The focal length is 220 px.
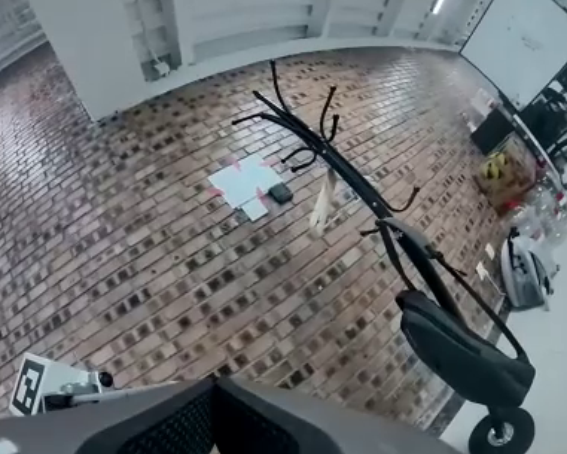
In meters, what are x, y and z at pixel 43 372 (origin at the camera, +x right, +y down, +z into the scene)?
(-0.194, 0.116, 0.091)

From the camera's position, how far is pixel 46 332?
1.699 ft

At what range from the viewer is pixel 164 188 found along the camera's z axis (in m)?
0.945

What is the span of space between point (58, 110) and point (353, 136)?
2017 millimetres

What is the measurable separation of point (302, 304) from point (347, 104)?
1391 millimetres

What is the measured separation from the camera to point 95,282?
68.0cm

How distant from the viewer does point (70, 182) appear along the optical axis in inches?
33.20

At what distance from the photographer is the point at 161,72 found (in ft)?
4.273

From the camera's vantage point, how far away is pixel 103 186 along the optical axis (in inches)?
34.48

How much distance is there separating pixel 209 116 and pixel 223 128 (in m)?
0.138

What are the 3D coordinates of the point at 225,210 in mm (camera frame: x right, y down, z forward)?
(-248, -76, 964)

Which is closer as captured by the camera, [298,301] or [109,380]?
[109,380]

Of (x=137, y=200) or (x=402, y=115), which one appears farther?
(x=402, y=115)

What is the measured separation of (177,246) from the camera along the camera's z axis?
0.840 metres

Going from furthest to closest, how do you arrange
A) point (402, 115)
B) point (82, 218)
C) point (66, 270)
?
point (402, 115)
point (82, 218)
point (66, 270)

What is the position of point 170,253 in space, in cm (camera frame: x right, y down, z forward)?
(-45.0, 9.8, 81.8)

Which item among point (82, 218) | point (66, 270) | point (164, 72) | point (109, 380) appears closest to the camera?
point (109, 380)

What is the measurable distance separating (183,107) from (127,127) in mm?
353

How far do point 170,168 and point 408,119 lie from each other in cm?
175.0

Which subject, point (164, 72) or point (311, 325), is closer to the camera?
point (311, 325)

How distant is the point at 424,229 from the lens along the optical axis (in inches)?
48.06

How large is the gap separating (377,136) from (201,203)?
119.6 cm

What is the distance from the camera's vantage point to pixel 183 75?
1.393m
